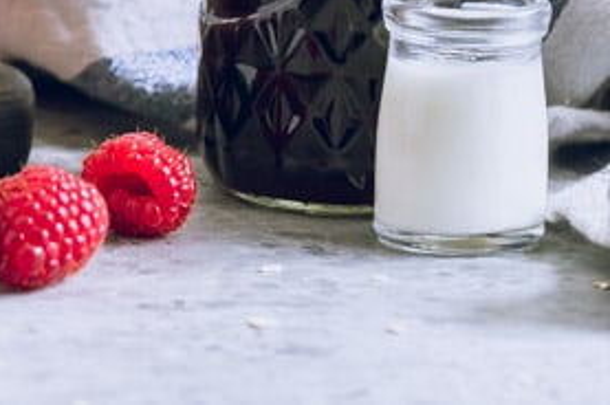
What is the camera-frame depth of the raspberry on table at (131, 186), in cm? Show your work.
Edges: (80, 174), (196, 174)
Real size across the view: about 2.2 cm
Size in pixels = 196 - 80 = 116 px
Focal length: about 5730 px
Distance from the camera = focal length * real size / size in pixels = 5730 * 2.2 / 116 = 108.7 cm
